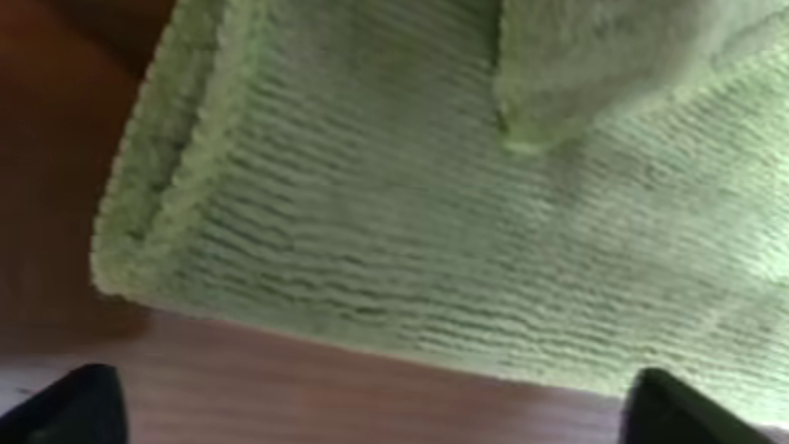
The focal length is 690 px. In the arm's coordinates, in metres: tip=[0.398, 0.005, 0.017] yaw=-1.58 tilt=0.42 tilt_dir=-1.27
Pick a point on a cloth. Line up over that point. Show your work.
Cloth: pixel (752, 243)
Spot straight below the gripper: (300, 308)
Error right in the image ≈ 0.102 m
Error up in the image ≈ -0.002 m
Image right, in the arm's axes = (cos(yaw), sin(yaw)) = (cos(-1.58), sin(-1.58)) = (-0.009, -1.000)
Image up, in the arm's axes = (-sin(yaw), cos(yaw)) = (1.000, -0.009)
Move = error right × image right + error up × image up = 0.102 × (-0.009, -1.000) + (-0.002) × (1.000, -0.009) = (-0.003, -0.102) m
New position = tip + move = (0.398, 0.005) + (-0.003, -0.102) = (0.395, -0.097) m
Length of the move = √((-0.003)² + (-0.102)²) = 0.102 m
Lined up before moving (within 0.02 m)? 0.102 ≥ 0.02, so no
